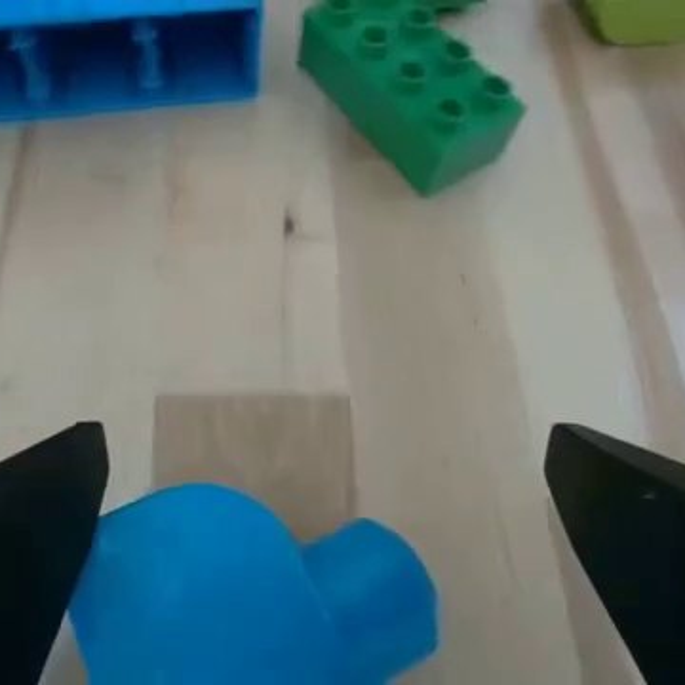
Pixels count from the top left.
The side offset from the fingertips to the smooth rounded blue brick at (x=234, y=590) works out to 17 millimeters left.
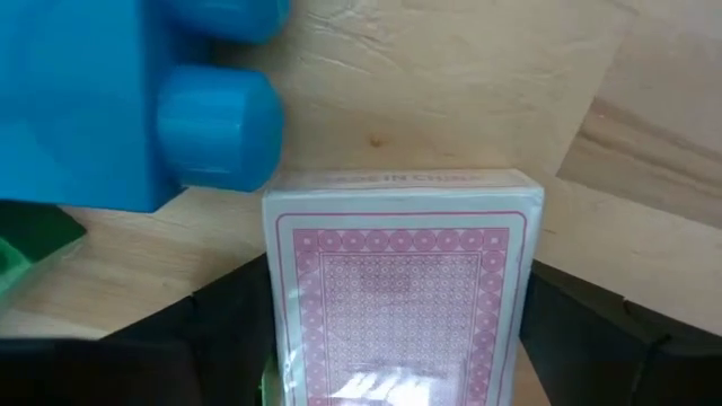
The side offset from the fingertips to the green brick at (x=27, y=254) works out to 91 millimeters left.
